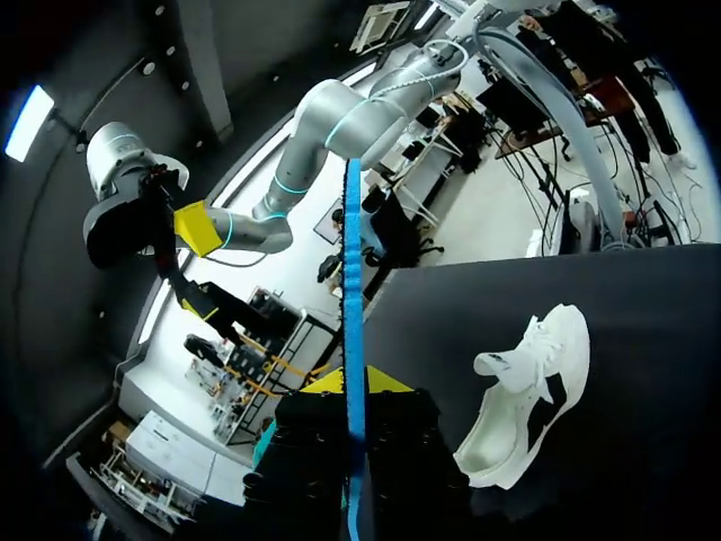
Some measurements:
- How far from the camera would you say pixel <269, 315> is? Report lengths in m.
= 2.70
- Which one is closer up, the insole at pixel <353, 259> or pixel <250, 289>?
= insole at pixel <353, 259>
- How far is it from the insole at pixel <353, 259> over to pixel <326, 130>? Report lengths in m.
= 0.38
- How far does pixel <212, 123> lie from the point of view of this shot? Report lengths in m.
= 1.87
- depth from camera for pixel <554, 311>
Report lengths in m.
= 0.26
